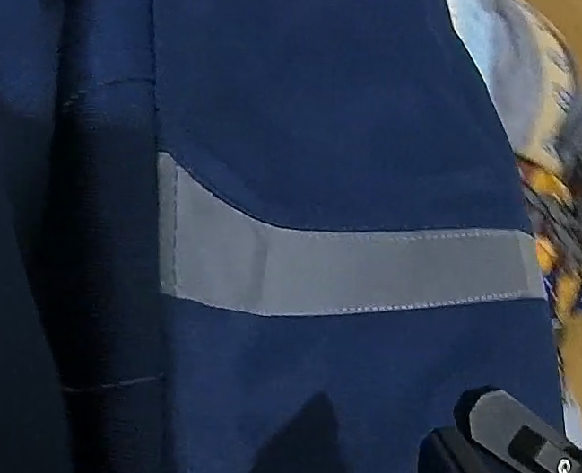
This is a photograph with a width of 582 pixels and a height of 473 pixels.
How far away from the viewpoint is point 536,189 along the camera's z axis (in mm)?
834

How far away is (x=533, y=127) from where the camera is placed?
80.6 centimetres

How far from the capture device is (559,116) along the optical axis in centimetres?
81.3

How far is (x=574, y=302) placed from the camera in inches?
33.51

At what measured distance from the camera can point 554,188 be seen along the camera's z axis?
2.774ft

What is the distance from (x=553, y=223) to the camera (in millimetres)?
809
